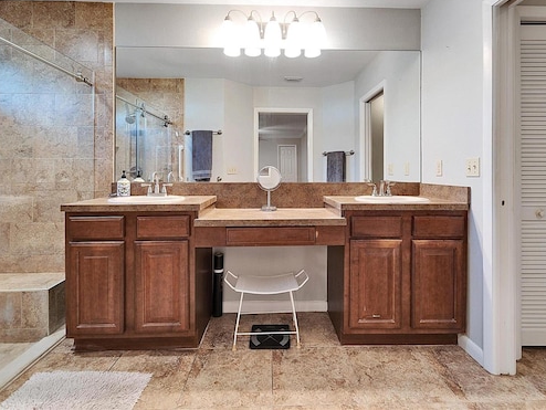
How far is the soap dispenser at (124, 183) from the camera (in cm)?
248.6
